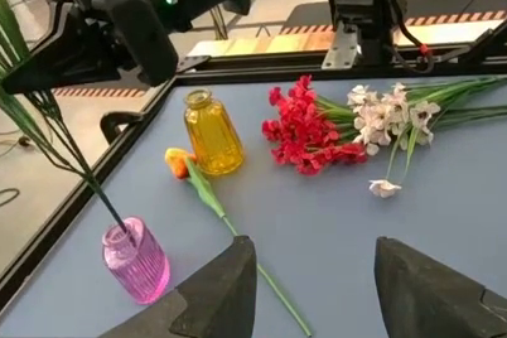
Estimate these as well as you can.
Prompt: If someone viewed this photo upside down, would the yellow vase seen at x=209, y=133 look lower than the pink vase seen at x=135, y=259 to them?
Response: yes

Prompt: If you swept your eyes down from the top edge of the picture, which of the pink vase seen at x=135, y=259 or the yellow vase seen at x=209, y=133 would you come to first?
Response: the yellow vase

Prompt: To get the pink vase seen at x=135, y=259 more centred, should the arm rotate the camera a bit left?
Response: yes

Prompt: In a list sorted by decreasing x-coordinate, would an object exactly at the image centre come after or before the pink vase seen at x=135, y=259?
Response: before

